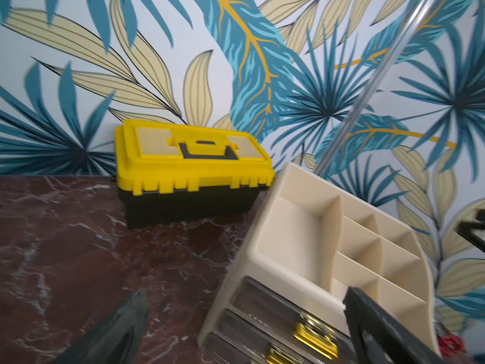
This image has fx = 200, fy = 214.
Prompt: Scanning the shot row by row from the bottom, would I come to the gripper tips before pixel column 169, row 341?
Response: no

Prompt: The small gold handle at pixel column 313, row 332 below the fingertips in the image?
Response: yes

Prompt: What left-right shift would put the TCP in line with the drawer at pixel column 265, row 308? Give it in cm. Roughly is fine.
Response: right by 2 centimetres

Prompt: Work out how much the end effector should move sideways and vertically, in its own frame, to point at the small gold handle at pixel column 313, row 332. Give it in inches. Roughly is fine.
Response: right by 3 inches / down by 5 inches

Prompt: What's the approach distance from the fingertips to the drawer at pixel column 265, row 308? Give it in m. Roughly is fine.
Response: 0.08 metres

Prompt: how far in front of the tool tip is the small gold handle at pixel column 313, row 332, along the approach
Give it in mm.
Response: 60 millimetres

